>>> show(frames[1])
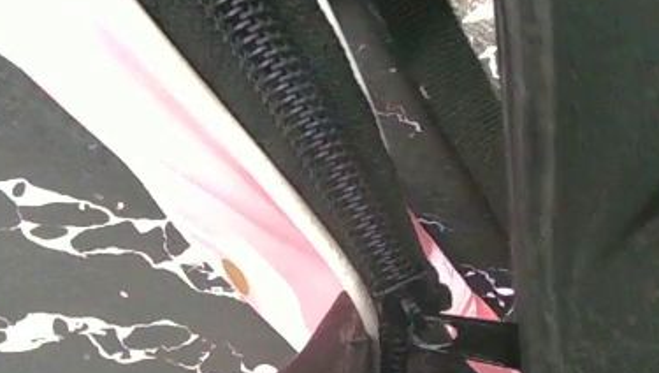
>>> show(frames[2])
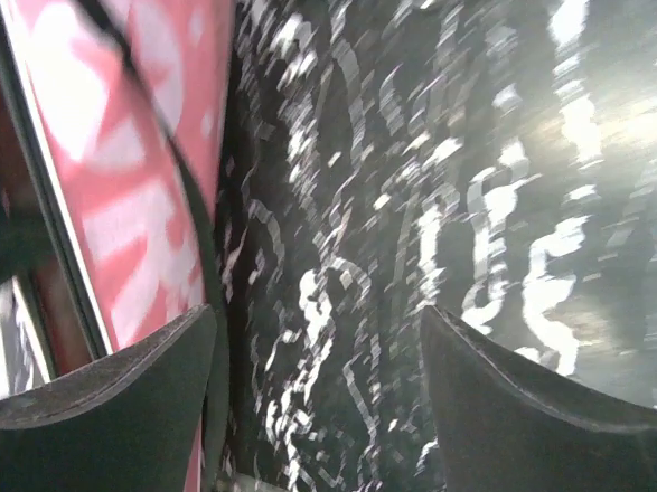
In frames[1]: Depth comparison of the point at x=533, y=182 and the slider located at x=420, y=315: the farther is the slider located at x=420, y=315.
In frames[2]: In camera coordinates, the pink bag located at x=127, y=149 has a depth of 262 mm.
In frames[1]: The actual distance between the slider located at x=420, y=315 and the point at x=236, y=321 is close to 205 mm.
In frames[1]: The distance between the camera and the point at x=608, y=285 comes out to 88 mm.
